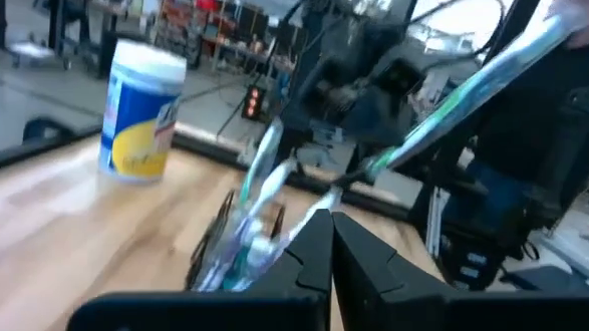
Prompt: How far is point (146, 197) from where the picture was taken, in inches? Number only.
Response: 22.2

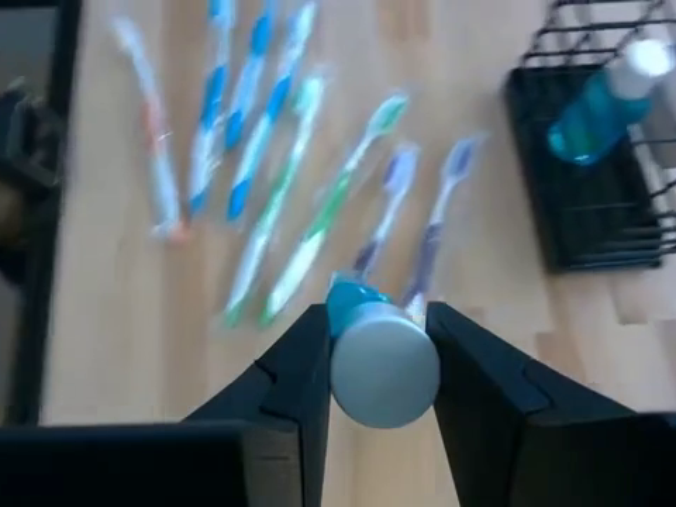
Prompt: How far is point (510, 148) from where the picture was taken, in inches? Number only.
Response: 12.9

